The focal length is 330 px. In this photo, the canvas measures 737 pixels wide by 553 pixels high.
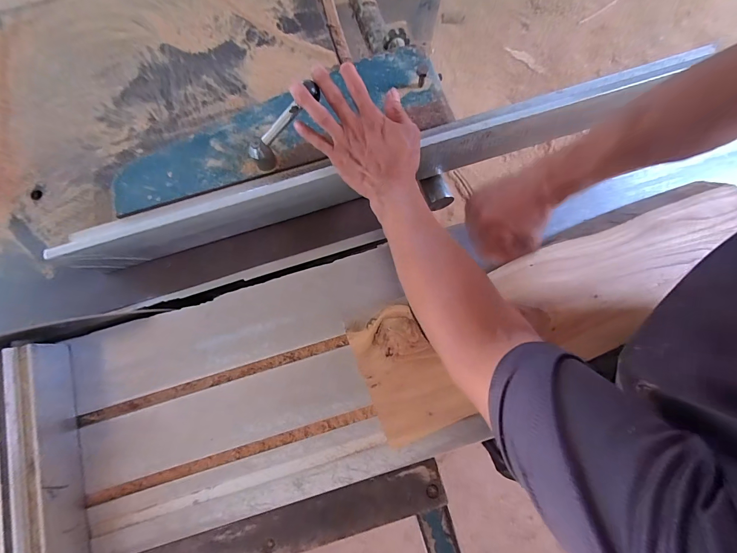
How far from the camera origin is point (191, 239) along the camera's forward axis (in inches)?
19.29

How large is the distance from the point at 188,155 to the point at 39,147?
1.035ft

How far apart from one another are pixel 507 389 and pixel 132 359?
1.704ft

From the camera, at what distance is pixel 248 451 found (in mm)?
453

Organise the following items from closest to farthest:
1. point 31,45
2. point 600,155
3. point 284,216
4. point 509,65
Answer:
1. point 600,155
2. point 284,216
3. point 31,45
4. point 509,65

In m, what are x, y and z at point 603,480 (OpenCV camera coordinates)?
(0.113, 0.098, 0.156)

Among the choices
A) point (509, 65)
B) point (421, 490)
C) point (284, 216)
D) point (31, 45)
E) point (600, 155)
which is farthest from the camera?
point (509, 65)

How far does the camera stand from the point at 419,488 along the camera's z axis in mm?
437

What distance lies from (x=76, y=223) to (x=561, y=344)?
2.493ft

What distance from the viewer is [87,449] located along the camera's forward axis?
45.9cm

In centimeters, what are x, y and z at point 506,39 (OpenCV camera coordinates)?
(65.8, -113.2, 155.5)

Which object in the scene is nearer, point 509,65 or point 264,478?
point 264,478

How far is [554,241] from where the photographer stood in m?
0.461

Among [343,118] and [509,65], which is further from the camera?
[509,65]

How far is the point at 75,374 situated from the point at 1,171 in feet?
1.238

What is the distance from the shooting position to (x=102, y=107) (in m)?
0.580

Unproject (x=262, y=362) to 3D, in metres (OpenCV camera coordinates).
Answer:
(-0.158, 0.127, 0.483)

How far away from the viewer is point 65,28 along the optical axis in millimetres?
610

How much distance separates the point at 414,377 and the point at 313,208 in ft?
0.972

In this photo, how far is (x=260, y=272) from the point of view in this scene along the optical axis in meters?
0.510

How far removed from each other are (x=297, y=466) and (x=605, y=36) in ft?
6.922

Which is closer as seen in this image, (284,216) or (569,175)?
(569,175)

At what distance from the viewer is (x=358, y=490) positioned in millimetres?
436
